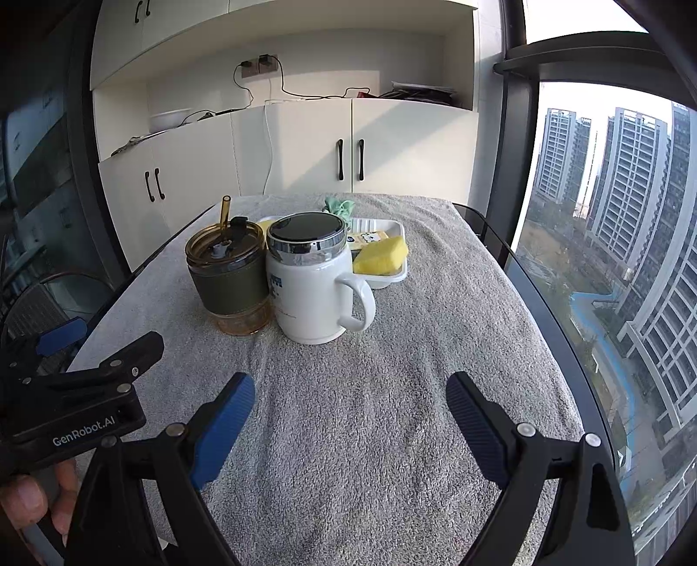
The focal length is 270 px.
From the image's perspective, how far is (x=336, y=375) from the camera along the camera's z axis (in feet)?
0.826

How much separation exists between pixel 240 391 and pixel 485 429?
0.289ft

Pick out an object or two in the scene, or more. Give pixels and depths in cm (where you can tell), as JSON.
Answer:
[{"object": "small printed packet", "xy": [368, 237]}, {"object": "green soft cloth", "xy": [341, 206], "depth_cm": 37.1}, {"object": "yellow sponge", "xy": [382, 256], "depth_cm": 34.2}, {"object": "white tray", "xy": [394, 277], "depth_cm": 32.3}, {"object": "white lidded mug", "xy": [312, 283], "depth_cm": 23.3}, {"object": "window wall", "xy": [610, 218]}]

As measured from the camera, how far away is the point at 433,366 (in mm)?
256

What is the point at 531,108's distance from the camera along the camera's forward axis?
473 mm

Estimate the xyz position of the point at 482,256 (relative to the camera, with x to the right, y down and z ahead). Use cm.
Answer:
(23.9, -8.2, 43.3)

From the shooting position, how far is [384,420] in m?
0.214

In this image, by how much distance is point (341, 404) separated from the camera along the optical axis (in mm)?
227

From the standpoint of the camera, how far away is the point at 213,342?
11.01 inches

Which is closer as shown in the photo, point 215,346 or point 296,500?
point 296,500

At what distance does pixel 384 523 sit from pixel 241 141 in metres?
0.929

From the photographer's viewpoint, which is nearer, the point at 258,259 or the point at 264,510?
the point at 264,510

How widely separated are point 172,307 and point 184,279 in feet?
0.233

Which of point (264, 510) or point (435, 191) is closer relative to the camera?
point (264, 510)

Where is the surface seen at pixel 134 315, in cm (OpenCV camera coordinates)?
(-33.0, 2.0, 31.3)

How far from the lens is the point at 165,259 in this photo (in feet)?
1.456

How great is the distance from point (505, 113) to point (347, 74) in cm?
68.4

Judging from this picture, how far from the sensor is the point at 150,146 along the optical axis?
65.2cm
